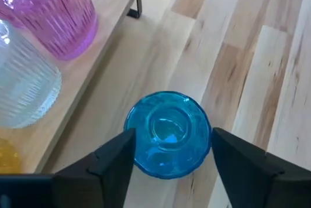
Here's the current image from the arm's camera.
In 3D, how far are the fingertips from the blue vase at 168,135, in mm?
6 millimetres
